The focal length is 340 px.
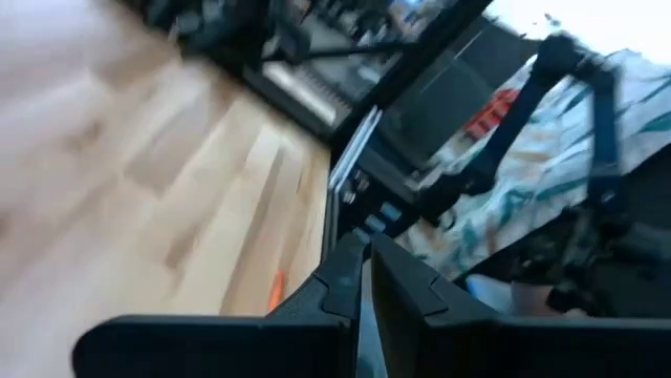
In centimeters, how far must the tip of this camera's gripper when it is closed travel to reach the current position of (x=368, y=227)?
59.4

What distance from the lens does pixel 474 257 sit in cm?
217.0

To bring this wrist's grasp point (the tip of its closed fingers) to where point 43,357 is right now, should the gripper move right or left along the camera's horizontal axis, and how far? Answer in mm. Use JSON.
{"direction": "left", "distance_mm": 176}

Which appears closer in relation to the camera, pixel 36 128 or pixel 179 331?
pixel 179 331

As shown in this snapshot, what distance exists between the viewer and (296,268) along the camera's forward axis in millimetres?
372

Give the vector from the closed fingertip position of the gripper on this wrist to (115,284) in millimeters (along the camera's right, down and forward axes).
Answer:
(-168, 46, 130)

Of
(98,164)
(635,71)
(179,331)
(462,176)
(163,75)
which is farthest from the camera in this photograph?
(635,71)

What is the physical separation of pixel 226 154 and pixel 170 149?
73 millimetres

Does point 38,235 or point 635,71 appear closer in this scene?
point 38,235

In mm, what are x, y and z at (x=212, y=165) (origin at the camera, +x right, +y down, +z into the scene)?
(-143, -30, 387)

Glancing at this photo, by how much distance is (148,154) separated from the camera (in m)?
0.334

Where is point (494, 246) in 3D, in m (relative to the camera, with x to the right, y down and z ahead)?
(0.956, 0.331, 2.065)

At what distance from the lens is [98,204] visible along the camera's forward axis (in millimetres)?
267

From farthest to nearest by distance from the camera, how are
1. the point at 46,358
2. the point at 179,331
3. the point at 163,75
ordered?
the point at 163,75 → the point at 46,358 → the point at 179,331

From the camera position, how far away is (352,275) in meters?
0.074

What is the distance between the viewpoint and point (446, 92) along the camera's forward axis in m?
2.236

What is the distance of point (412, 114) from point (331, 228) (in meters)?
1.992

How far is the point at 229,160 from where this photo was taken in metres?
0.415

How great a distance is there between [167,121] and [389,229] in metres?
0.463

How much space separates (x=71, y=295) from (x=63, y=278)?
0.013 m

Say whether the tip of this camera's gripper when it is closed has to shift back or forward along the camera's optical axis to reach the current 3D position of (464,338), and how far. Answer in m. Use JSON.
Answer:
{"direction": "back", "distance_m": 0.065}

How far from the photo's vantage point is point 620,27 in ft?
7.136

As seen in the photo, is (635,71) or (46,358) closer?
(46,358)

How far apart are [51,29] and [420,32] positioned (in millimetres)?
457

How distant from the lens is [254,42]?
524mm

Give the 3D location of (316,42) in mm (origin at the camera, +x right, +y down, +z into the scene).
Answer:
(-33, -228, 517)

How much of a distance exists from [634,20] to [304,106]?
102.82 inches
